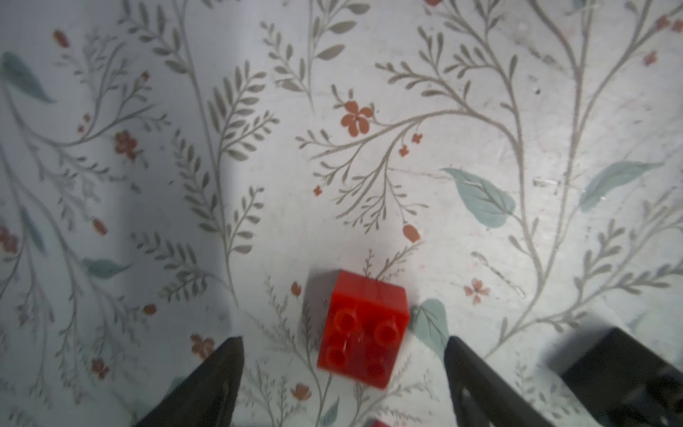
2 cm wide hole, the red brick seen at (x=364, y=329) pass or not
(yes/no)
no
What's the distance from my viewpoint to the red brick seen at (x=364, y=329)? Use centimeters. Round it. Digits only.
10
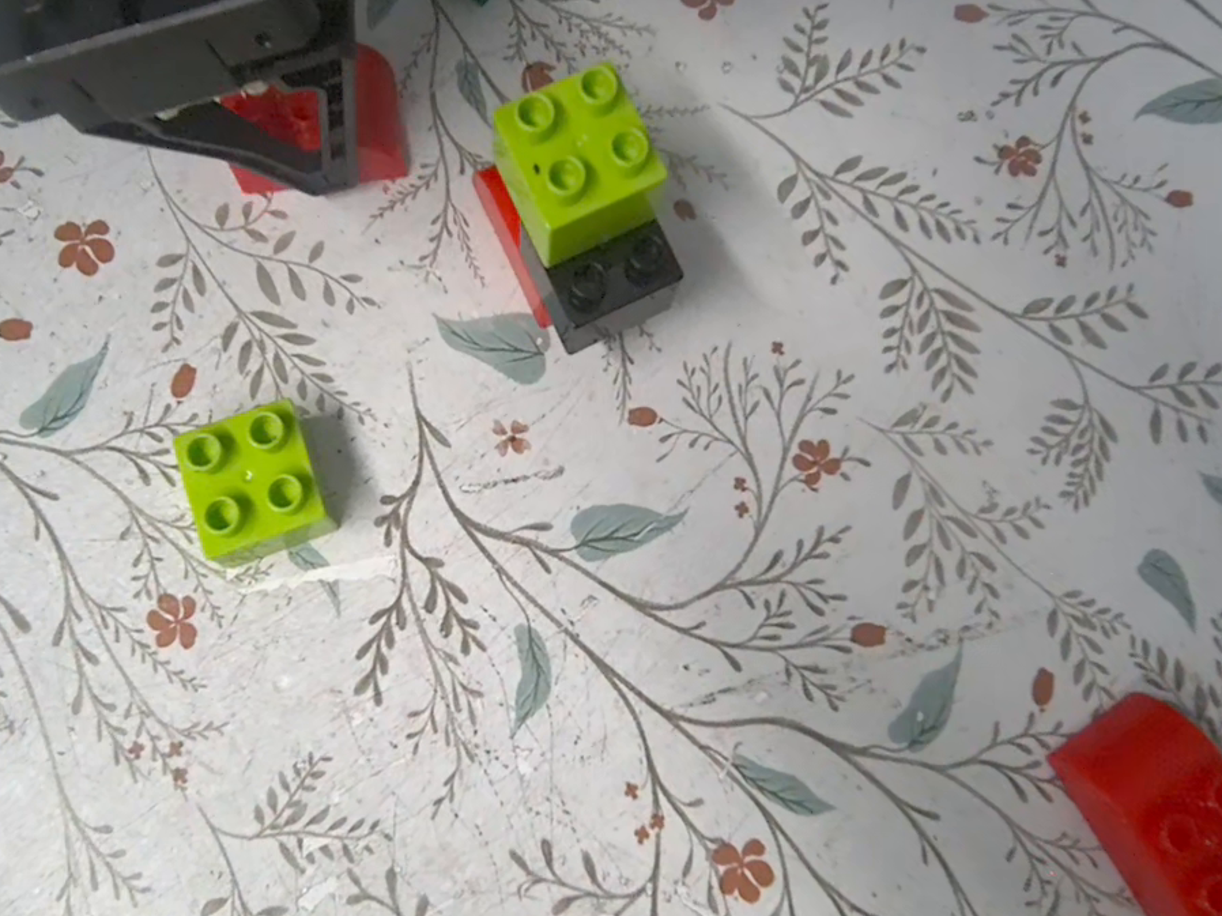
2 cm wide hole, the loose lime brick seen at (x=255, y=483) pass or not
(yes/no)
no
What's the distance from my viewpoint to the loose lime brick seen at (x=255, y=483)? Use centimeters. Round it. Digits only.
23
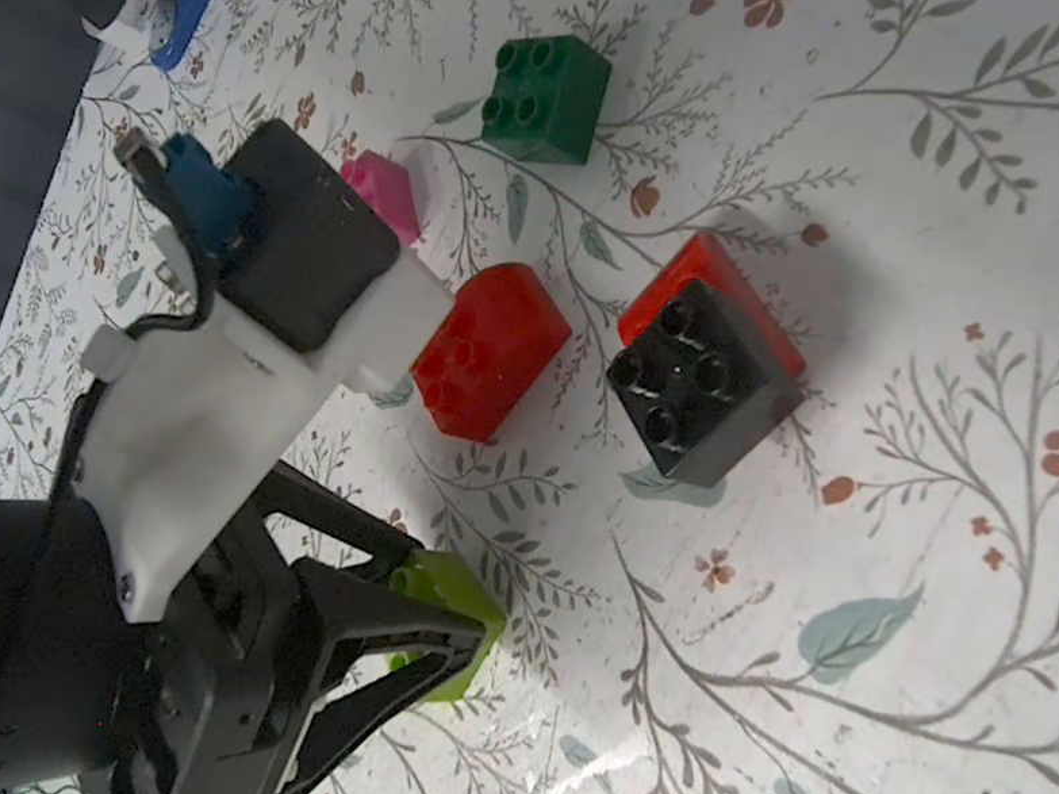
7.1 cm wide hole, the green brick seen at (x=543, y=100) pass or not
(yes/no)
yes
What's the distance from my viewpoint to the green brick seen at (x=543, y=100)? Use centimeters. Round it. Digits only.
28
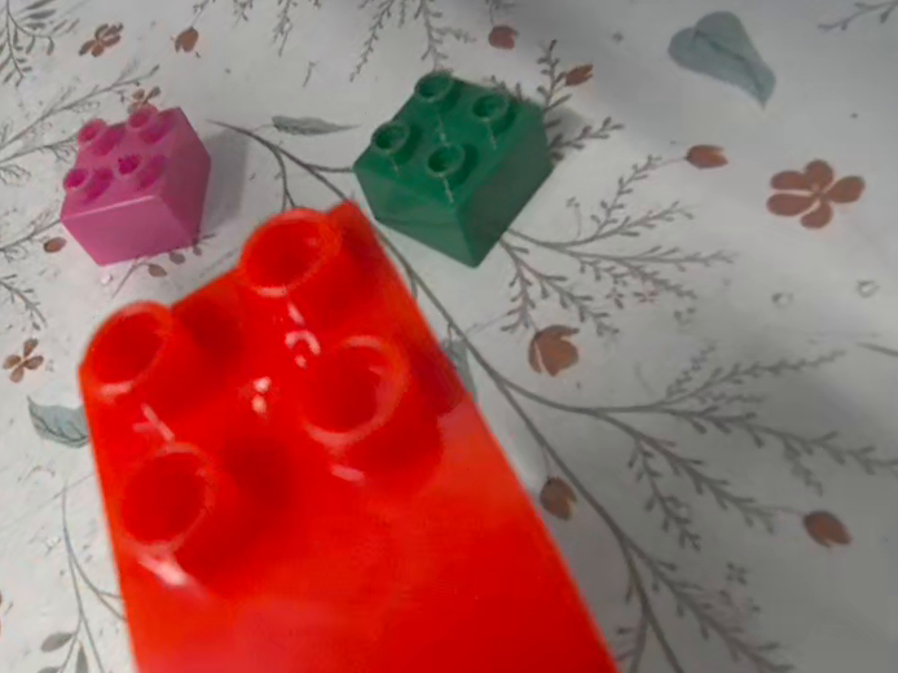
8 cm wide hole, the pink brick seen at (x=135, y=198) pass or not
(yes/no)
yes
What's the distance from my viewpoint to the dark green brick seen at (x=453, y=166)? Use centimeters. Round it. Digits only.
19
